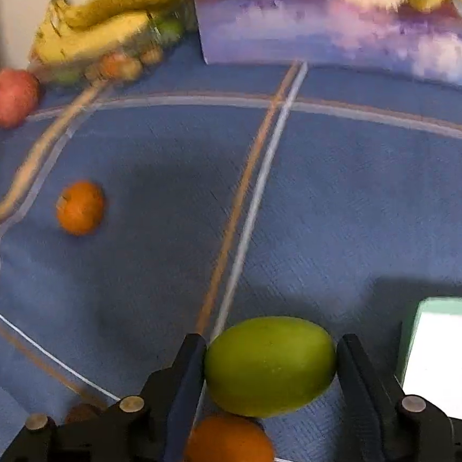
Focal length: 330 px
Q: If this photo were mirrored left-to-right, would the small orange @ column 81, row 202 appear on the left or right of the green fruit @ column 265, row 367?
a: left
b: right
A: b
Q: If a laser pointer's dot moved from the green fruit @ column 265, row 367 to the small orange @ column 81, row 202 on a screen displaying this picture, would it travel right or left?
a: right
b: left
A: b
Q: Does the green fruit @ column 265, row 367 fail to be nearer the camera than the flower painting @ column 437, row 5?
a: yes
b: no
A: b
